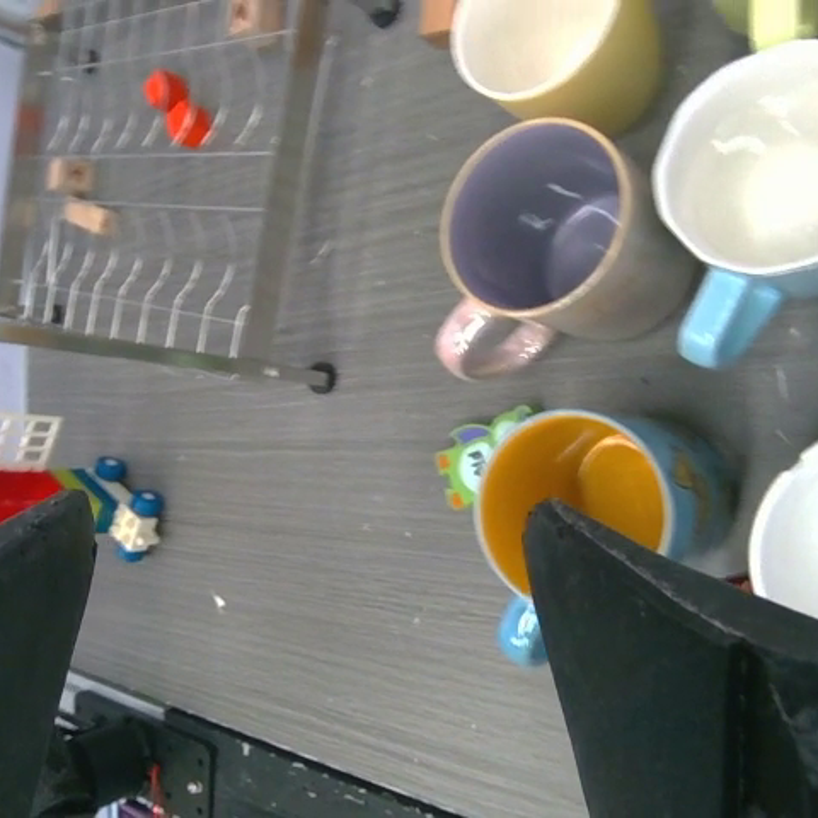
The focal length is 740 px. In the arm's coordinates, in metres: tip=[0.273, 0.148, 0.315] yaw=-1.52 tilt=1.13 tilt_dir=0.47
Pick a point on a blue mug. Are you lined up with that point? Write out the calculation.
Blue mug: pixel (789, 157)
Spot straight below the gripper: (694, 495)
Error right in the image ≈ 0.062 m
Error up in the image ≈ 0.133 m
Image right, in the arm's axes = (cos(yaw), sin(yaw)) = (cos(-1.52), sin(-1.52)) = (0.051, -0.999)
Image up, in the arm's axes = (-sin(yaw), cos(yaw)) = (0.999, 0.051)
Move = error right × image right + error up × image up = 0.062 × (0.051, -0.999) + 0.133 × (0.999, 0.051) = (0.136, -0.055) m
Goal = tip + move = (0.273, 0.148) + (0.136, -0.055) = (0.409, 0.093) m
Length of the move = √(0.136² + (-0.055)²) = 0.147 m
Lined up (within 0.02 m)? 0.147 ≥ 0.02, so no
